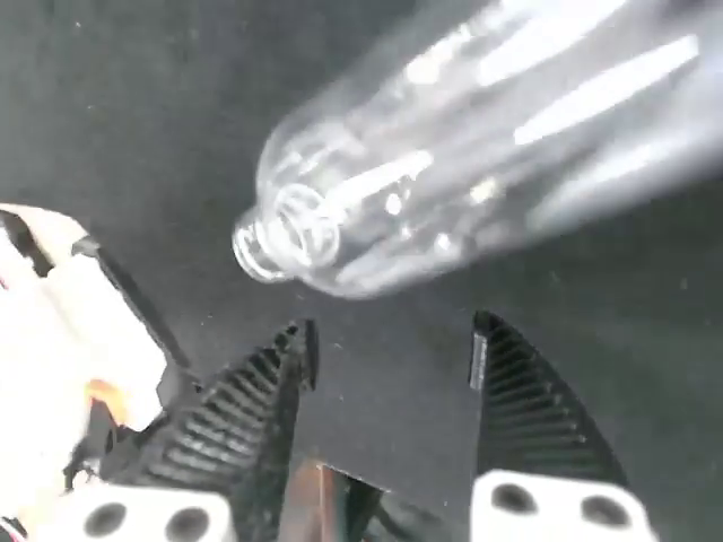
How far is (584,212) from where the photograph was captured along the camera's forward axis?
115mm

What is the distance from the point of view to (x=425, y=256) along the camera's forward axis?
0.135 m

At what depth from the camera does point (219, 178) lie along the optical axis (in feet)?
0.503

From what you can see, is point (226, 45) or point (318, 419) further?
point (318, 419)

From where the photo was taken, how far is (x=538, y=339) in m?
0.137

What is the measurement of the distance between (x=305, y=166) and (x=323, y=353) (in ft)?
0.227

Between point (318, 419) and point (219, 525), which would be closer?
point (219, 525)

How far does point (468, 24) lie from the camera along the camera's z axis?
0.102 metres

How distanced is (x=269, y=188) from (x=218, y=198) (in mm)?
22

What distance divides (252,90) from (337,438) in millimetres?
133

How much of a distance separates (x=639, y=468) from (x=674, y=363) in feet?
0.128

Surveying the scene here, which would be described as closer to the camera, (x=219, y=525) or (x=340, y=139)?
(x=219, y=525)

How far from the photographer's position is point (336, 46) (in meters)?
0.118

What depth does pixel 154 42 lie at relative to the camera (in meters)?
0.137

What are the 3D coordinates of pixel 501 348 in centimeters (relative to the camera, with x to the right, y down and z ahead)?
(3.2, 1.9, 11.4)

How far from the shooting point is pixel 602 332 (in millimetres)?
128

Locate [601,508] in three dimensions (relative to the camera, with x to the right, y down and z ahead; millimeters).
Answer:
(36, 36, 75)
